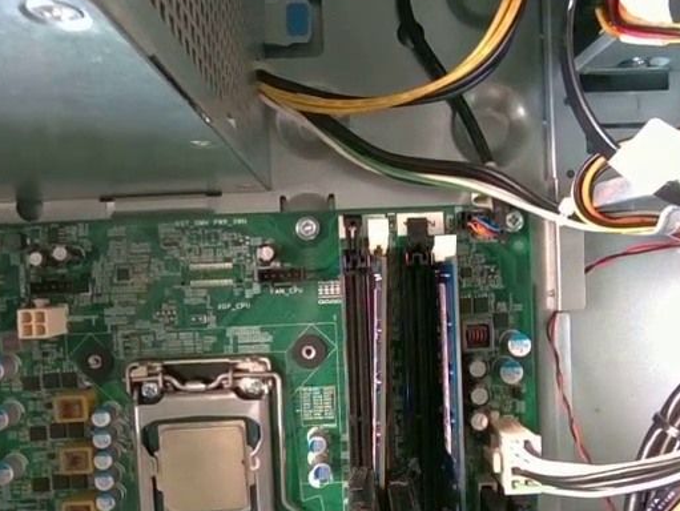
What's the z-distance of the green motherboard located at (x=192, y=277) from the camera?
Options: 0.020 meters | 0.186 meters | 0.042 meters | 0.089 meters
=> 0.186 meters
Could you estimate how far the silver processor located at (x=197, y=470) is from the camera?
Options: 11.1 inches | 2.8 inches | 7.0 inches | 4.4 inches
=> 7.0 inches
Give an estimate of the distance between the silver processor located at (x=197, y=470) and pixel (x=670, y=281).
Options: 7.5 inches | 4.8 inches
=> 7.5 inches
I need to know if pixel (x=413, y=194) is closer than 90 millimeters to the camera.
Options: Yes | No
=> No
